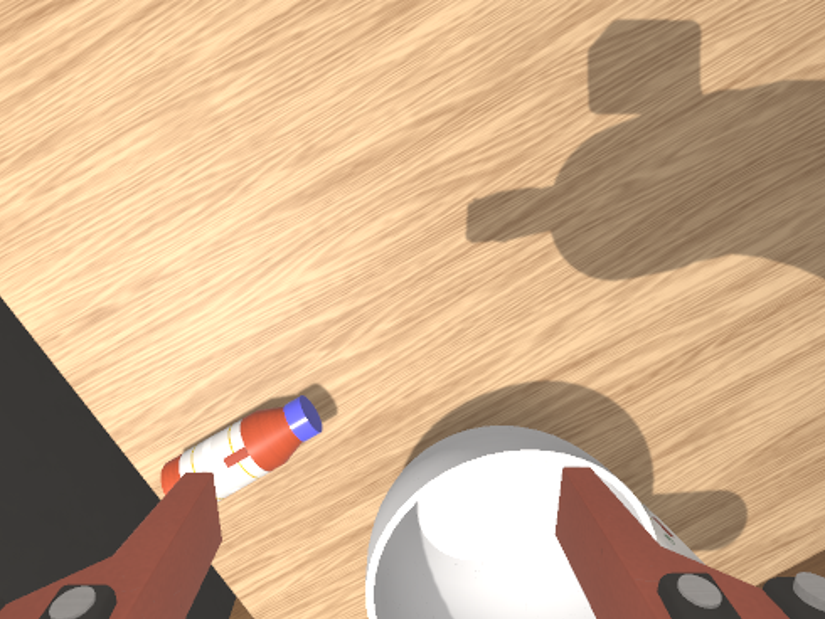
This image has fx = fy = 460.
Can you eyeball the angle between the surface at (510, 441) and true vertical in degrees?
3°

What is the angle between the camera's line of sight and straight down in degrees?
12°

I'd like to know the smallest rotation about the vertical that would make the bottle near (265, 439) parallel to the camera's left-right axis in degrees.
29°

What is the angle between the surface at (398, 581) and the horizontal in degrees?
65°

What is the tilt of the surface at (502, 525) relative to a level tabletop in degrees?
0°

